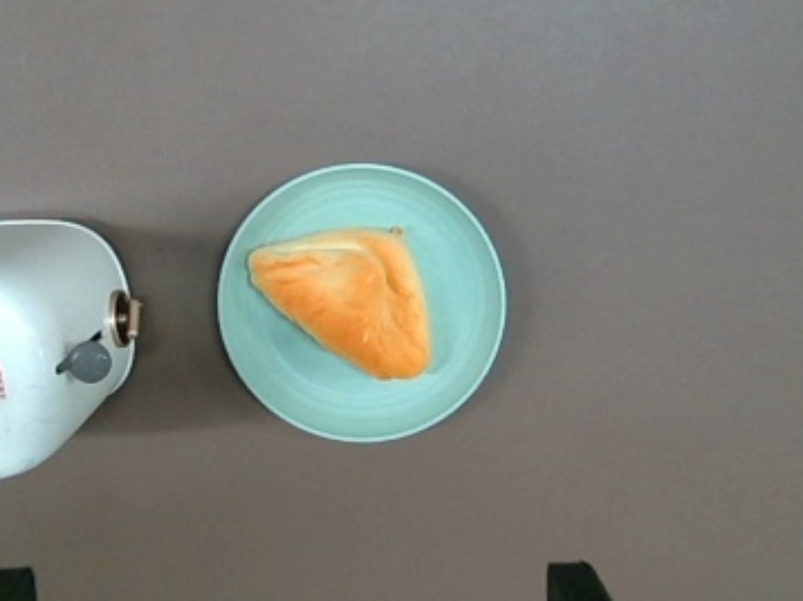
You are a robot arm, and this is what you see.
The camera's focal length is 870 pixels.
I'm aiming for the toaster: left or right from here?
Answer: left
Along the approach direction, how far is the toaster past the fingertips (mm)? A rough figure will do. Digits only.
Answer: 322
